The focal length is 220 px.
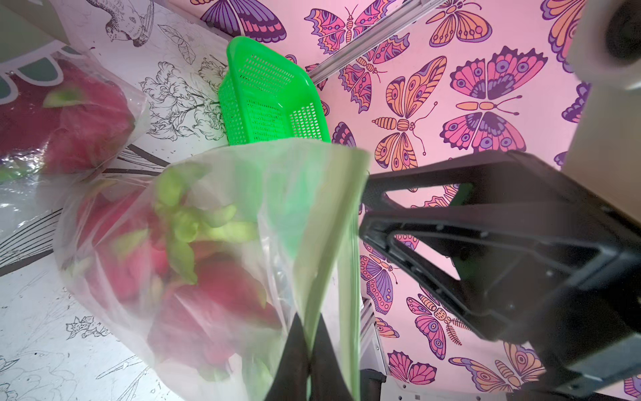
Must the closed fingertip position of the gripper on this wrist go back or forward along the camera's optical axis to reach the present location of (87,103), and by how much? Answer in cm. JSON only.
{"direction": "forward", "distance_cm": 10.8}

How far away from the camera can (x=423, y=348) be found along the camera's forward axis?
0.664 meters

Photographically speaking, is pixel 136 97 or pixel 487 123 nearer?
pixel 136 97

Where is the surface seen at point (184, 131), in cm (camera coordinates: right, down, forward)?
(-20.6, -9.9, 37.0)

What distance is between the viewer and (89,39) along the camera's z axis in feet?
0.963

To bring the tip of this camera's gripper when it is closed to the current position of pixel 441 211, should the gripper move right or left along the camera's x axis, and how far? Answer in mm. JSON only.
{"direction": "right", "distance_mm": 58}

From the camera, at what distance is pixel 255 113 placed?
0.504 meters

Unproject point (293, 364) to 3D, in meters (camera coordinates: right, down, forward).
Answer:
(-0.005, 0.046, 0.066)

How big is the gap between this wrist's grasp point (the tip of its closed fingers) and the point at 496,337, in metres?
0.088

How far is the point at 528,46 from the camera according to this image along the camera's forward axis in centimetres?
48.4

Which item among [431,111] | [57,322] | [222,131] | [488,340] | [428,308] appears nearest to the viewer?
[488,340]

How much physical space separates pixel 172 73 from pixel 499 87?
2.241 feet

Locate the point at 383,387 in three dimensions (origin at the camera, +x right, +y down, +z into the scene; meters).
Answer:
(0.133, 0.326, 0.407)

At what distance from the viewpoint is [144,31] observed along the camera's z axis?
0.353 m

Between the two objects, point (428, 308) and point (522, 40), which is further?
point (428, 308)

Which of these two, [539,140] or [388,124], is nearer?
[539,140]

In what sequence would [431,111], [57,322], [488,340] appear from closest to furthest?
[488,340] → [57,322] → [431,111]

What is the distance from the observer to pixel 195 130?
1.265 ft

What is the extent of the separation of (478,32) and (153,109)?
704 millimetres

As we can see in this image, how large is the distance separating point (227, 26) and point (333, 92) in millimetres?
366

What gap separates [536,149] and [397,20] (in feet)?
1.478

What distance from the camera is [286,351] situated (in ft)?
0.233

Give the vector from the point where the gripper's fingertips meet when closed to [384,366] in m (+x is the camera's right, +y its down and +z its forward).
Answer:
(0.242, 0.467, 0.633)

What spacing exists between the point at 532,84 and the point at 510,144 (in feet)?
0.400

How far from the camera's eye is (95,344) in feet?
0.784

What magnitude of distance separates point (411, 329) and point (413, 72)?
2.297 ft

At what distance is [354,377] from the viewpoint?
3.54 inches
